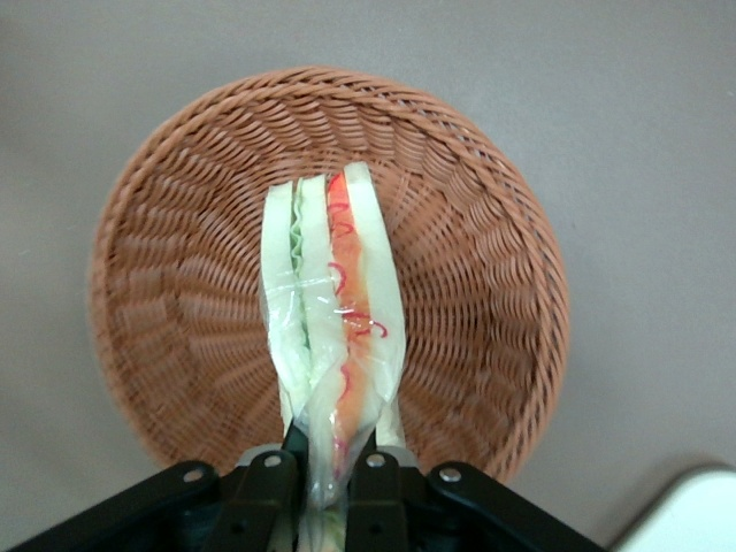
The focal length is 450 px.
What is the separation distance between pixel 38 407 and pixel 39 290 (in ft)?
0.332

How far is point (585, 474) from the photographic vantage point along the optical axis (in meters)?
0.312

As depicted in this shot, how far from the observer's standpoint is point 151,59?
0.302m

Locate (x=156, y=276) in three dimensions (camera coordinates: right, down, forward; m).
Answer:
(-0.146, -0.004, 0.304)

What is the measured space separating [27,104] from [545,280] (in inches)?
14.68

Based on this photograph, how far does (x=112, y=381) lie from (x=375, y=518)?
266 mm

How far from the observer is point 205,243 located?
0.306 m

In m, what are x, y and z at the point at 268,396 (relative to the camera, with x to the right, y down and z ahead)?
(-0.074, 0.082, 0.319)

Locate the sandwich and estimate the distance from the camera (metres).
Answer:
[334, 321], 0.160 metres

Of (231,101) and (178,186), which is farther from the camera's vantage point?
(178,186)

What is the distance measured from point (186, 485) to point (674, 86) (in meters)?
0.317

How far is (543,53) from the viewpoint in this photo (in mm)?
268

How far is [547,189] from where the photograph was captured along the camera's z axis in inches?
11.08

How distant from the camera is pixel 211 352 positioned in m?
0.319

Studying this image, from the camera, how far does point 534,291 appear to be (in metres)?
0.243

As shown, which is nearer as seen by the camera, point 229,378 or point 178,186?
point 178,186

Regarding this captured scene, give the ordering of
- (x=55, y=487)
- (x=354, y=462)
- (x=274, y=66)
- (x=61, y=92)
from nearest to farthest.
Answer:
(x=354, y=462) < (x=274, y=66) < (x=61, y=92) < (x=55, y=487)

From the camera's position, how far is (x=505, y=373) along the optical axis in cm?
27.6

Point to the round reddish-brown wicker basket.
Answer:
[173, 286]
